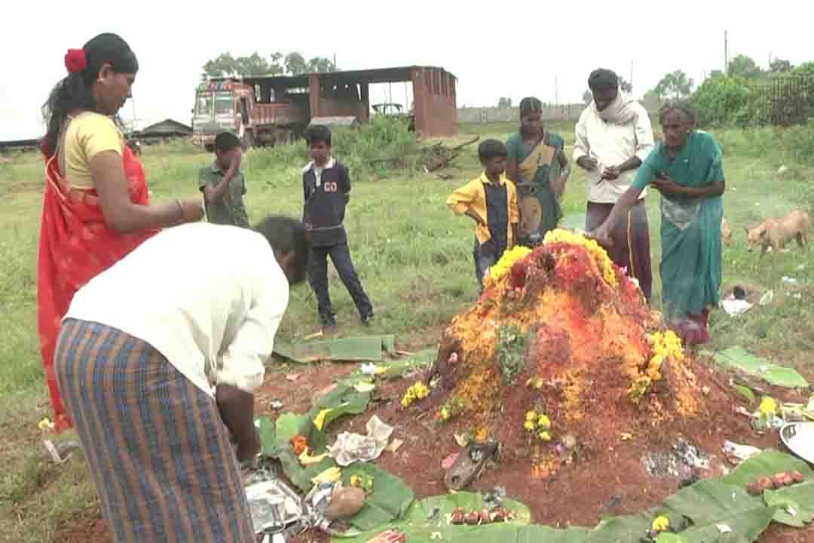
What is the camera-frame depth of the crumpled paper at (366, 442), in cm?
392.6
